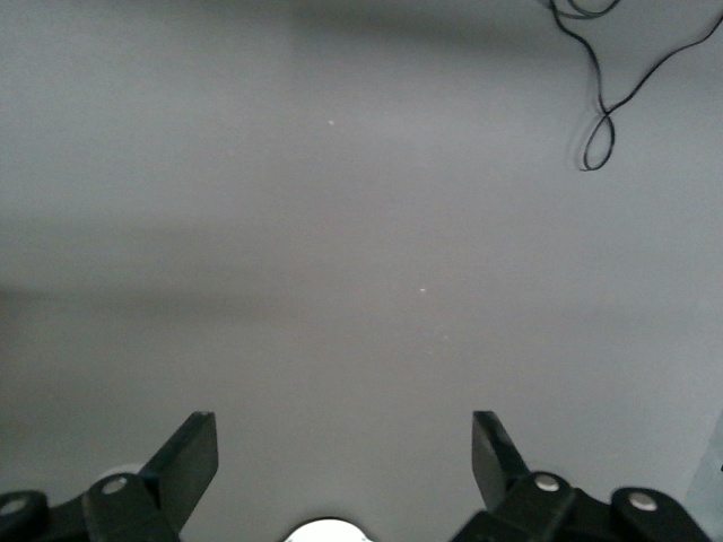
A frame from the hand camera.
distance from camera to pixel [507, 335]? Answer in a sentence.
Seen from the camera, pixel [507, 335] lies at a depth of 66 cm.
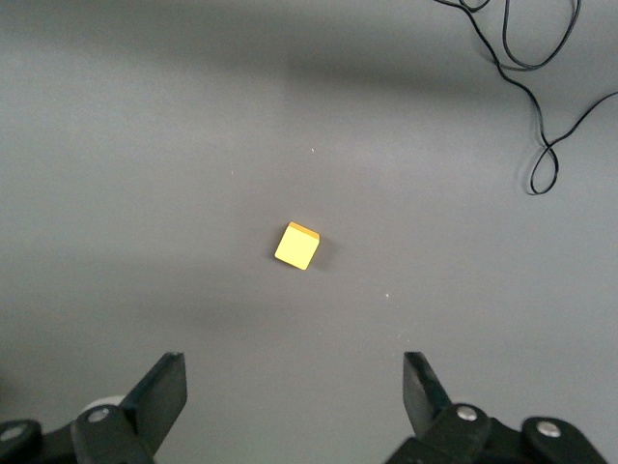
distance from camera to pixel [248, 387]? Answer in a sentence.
Seen from the camera, pixel [248, 387] lies at a depth of 63 cm.
